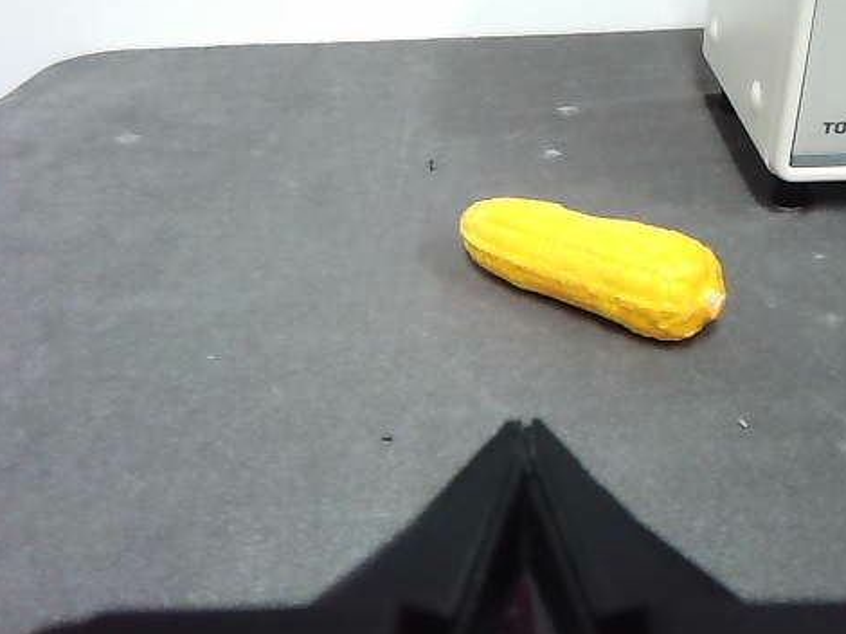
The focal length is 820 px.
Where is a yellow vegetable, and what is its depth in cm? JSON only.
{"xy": [593, 265], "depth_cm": 34.3}
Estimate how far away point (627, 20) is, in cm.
74.5
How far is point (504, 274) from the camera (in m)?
0.378
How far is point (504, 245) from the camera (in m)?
0.370
